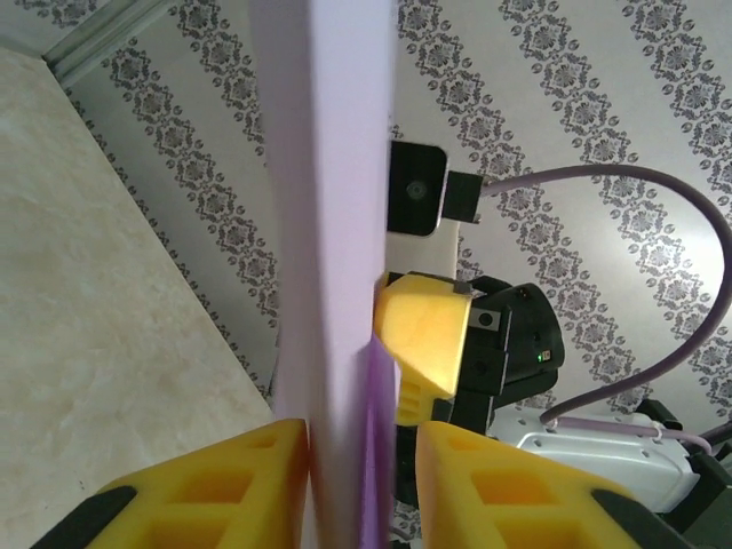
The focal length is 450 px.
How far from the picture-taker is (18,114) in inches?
20.06

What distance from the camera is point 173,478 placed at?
0.220 ft

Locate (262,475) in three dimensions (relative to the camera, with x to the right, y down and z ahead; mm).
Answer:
(-15, 30, 68)

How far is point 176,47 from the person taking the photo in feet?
2.209

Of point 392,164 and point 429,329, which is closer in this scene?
point 429,329

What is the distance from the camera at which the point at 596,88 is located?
1.978ft

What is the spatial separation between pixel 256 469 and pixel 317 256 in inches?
1.40

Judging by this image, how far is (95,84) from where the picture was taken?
69.2 cm

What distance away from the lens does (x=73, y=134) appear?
58.6cm

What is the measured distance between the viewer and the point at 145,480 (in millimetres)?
66

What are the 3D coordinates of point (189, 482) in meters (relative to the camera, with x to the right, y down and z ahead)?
(-0.026, 0.031, 0.069)

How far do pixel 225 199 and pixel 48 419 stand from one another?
424mm

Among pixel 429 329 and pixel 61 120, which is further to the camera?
pixel 61 120

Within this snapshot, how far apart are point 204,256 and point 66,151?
0.236 m

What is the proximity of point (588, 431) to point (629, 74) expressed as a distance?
1.641ft

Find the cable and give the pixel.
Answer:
(595, 170)

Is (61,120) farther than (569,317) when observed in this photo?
No

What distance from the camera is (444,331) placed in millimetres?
129
